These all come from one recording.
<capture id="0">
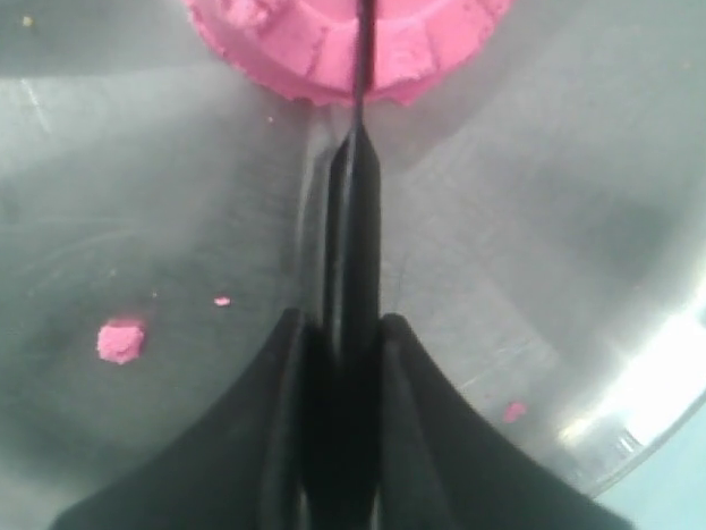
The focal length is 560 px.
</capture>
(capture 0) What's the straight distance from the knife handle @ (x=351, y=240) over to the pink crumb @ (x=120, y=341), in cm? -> approximately 6.1 cm
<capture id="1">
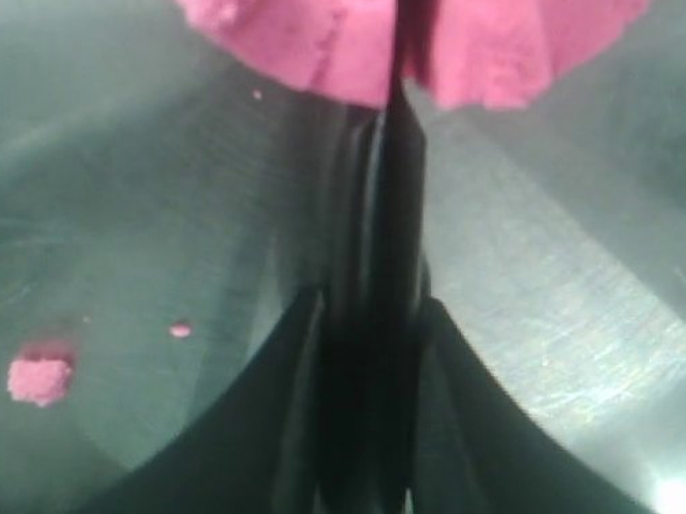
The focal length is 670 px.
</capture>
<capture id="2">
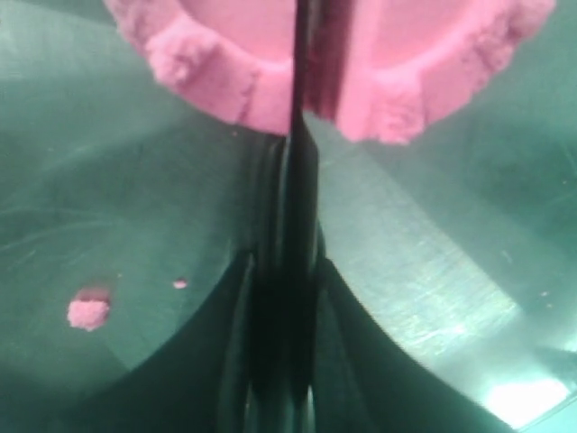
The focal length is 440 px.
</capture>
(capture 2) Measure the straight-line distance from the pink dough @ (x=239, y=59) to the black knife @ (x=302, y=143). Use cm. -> approximately 2.9 cm
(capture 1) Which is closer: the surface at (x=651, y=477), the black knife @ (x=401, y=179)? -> the black knife @ (x=401, y=179)
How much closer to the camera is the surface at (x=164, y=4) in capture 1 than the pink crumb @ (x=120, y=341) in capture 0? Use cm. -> 4.0 cm
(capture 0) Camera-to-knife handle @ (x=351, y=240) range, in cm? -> approximately 10.8 cm
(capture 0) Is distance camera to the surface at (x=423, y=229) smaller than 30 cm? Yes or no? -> yes
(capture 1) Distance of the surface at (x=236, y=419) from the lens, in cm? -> approximately 8.7 cm
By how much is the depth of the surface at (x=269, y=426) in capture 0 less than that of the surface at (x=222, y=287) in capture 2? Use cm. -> 2.2 cm
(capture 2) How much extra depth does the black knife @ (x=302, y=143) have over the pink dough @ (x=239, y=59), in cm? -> approximately 2.3 cm
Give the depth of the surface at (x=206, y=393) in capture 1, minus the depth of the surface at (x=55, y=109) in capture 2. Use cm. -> 2.9 cm
